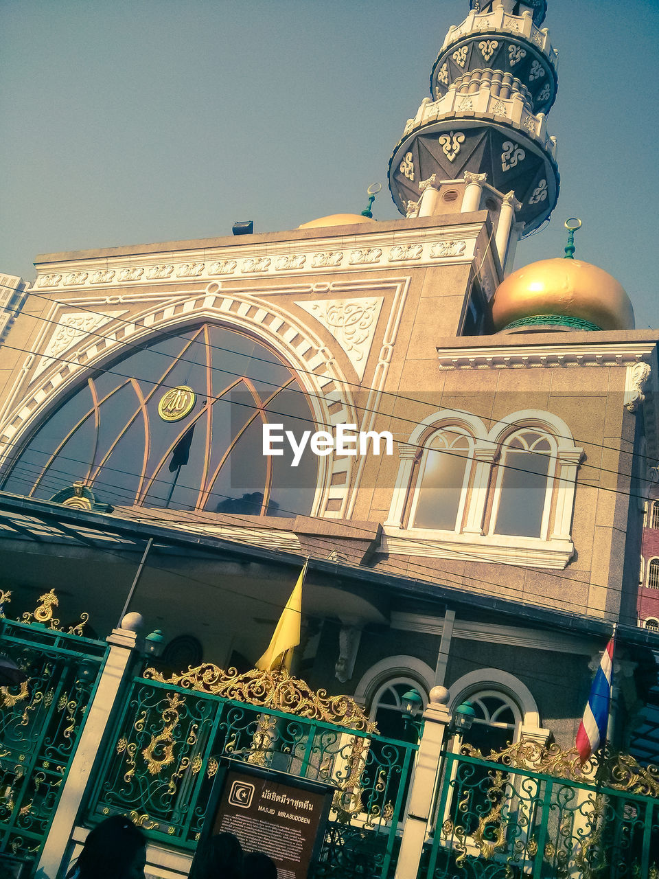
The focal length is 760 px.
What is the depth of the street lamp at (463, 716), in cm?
787.5
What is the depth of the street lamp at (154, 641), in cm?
802.3
